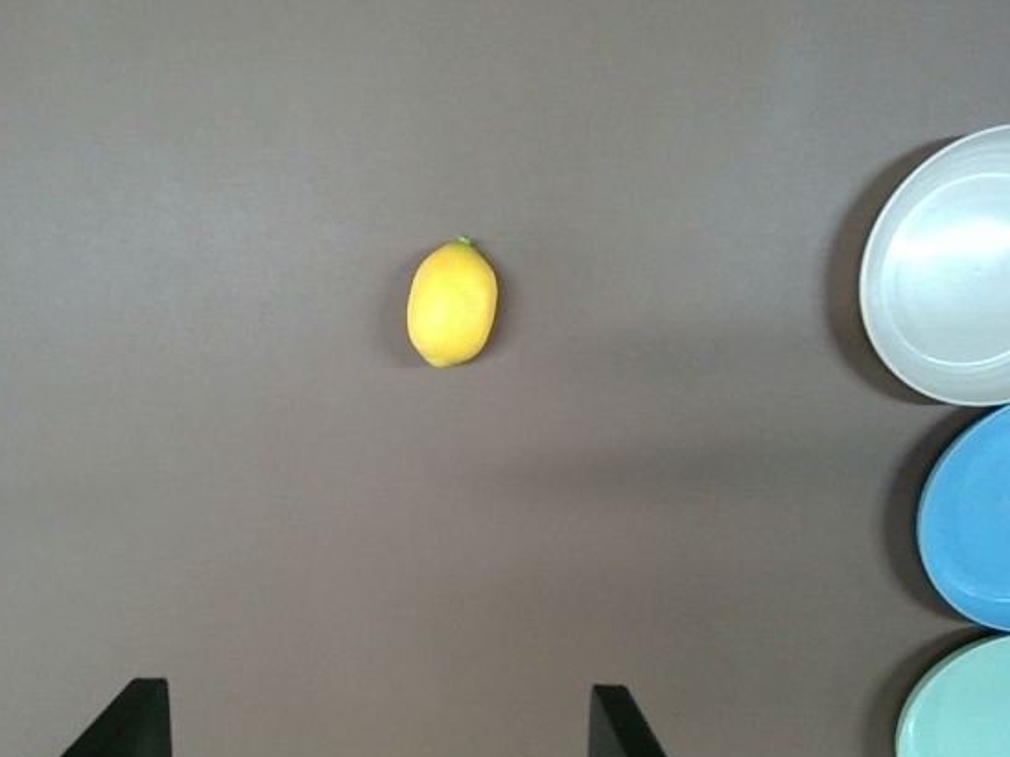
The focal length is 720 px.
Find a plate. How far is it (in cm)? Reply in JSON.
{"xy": [933, 280], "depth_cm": 52.6}
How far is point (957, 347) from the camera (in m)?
0.53
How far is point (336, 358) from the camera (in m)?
0.56
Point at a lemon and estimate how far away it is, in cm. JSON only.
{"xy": [454, 286], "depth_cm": 49.2}
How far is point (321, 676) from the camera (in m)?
0.62
